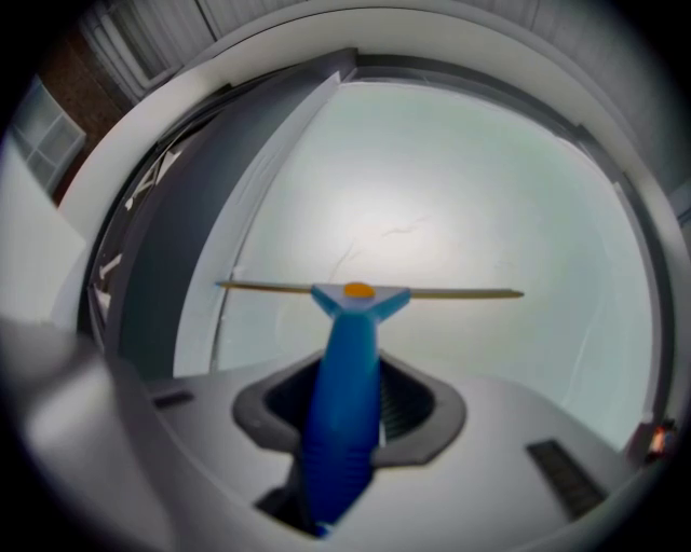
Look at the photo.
nearer item, the spot at (476, 369) vs the blue handle @ (344, 398) ... The blue handle @ (344, 398).
nearer item, the spot at (416, 174) vs the spot at (402, 313) ... The spot at (402, 313).
nearer item, the spot at (324, 198) vs the spot at (246, 293) ... The spot at (246, 293).
nearer item, the spot at (448, 149) vs the spot at (360, 247) ... The spot at (360, 247).
line length the blue handle @ (344, 398) to the spot at (324, 198) ... 220 mm.
distance from the spot at (360, 247) to the spot at (402, 313) ... 85 mm.
